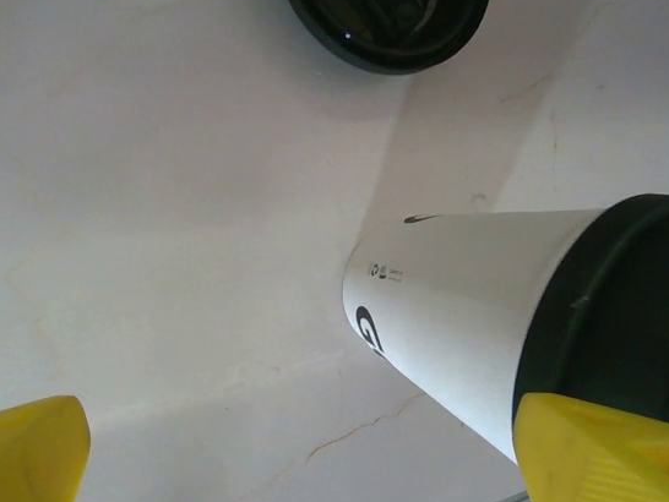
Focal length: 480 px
- Which way and how far, horizontally and vertically, to line the fingers up with the black lid at x=391, y=9? Roughly is fine.
- right 38 mm, up 72 mm
- How far forward along the gripper's pointing direction does the black lid at x=391, y=9 sit relative to the gripper's fingertips? Roughly is fine.
- 149 mm
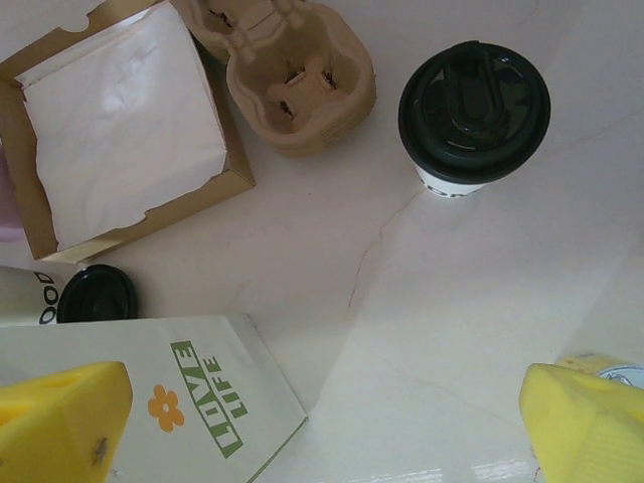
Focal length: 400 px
- Which way and how far, horizontally and vertically, to line the fingers up with the round black lid at x=475, y=105? Roughly is fine.
- right 88 mm, up 40 mm
- How far forward along the gripper's pointing direction does the round black lid at x=475, y=105 sit relative to the gripper's fingertips? Roughly is fine.
- 174 mm
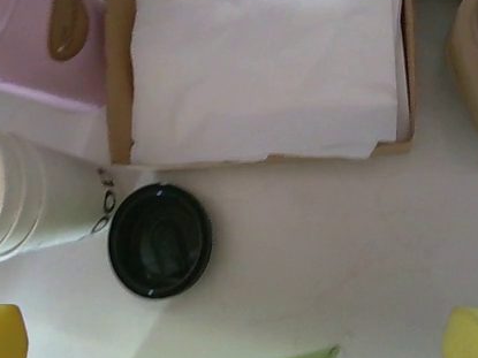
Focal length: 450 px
- Which way and how far, horizontally and vertically, to line the fingers up with the pink cup? Roughly is fine.
- left 136 mm, up 12 mm
- How far forward along the gripper's pointing direction does the pink cup sit relative to the gripper's fingertips? Roughly is fine.
- 238 mm
